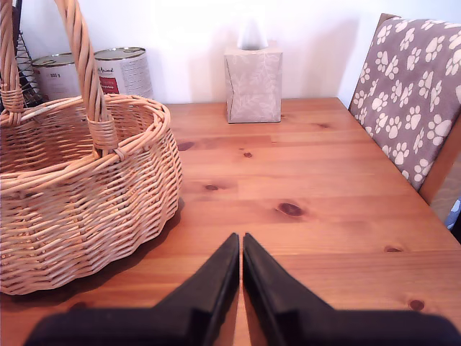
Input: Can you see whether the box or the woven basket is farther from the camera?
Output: the box
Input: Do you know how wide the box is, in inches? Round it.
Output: about 4 inches
